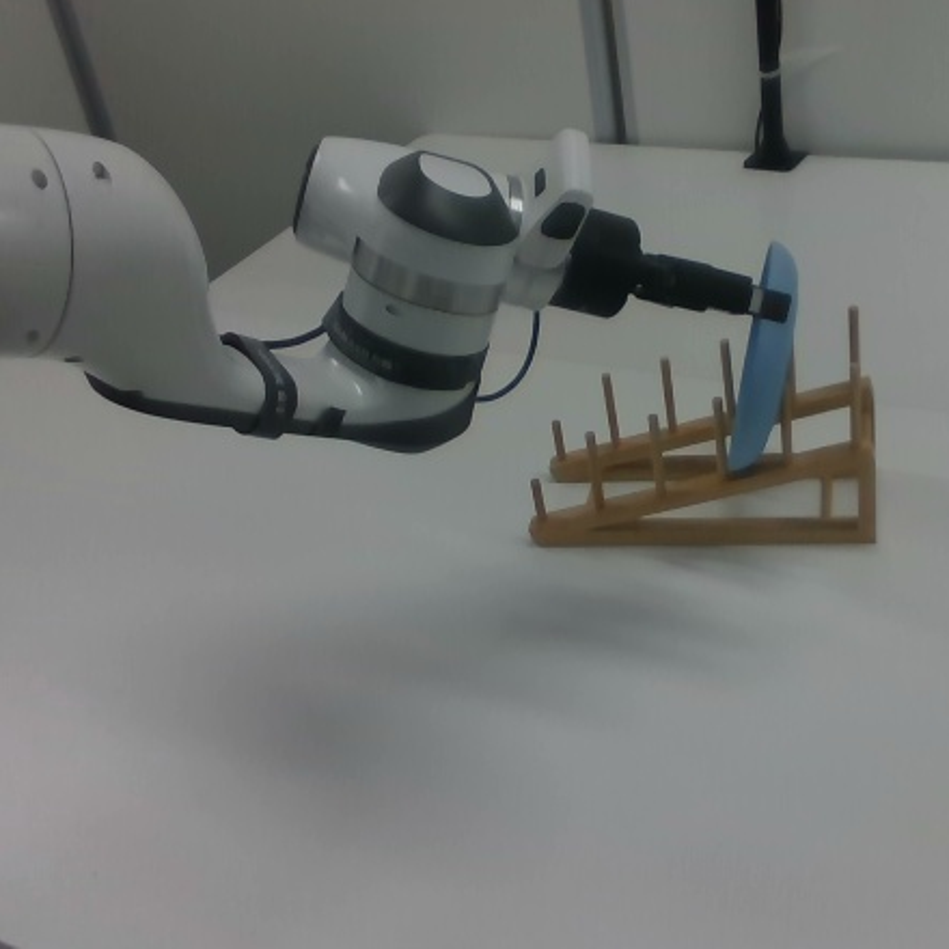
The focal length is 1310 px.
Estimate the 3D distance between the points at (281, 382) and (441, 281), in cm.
11.0
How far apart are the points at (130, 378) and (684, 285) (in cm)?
38.3
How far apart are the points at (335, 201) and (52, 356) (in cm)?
23.7
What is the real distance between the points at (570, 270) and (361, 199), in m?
0.178
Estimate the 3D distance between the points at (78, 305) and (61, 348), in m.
0.031
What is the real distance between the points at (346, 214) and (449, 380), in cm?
12.1
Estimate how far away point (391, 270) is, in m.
0.775
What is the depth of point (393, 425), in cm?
80.8
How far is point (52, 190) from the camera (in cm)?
58.6
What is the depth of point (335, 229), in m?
0.817
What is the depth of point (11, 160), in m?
0.580
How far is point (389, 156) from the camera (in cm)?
85.3
